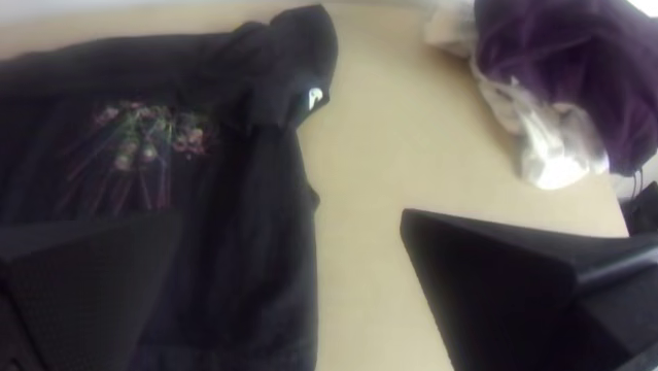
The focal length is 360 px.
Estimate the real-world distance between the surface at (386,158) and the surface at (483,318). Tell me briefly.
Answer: My estimate is 0.255 m.
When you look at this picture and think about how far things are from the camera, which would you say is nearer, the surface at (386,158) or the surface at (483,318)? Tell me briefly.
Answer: Going with the surface at (483,318).
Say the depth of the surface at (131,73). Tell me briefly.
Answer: 0.351 m or so.
